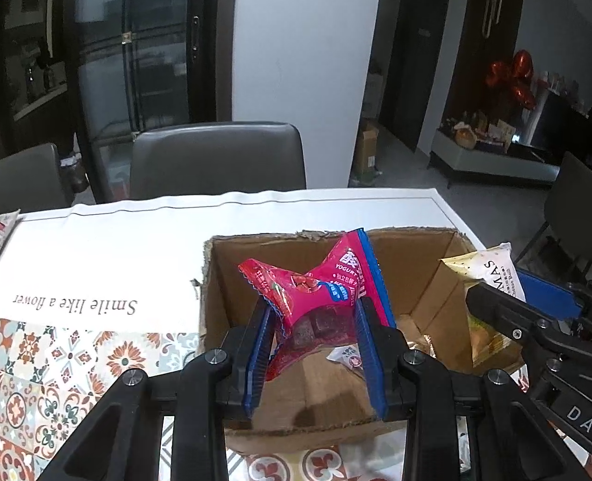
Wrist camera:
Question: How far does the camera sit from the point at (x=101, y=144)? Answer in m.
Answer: 1.18

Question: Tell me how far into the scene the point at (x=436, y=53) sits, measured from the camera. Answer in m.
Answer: 1.94

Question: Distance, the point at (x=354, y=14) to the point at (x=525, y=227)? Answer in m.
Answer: 2.06

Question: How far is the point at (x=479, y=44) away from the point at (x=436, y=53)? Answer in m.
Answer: 0.46

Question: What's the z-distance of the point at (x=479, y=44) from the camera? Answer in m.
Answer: 1.55

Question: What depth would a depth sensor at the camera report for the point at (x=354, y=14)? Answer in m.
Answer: 0.89

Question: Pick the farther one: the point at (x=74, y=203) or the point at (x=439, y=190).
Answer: point at (x=439, y=190)

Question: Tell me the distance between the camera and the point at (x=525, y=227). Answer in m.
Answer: 1.78

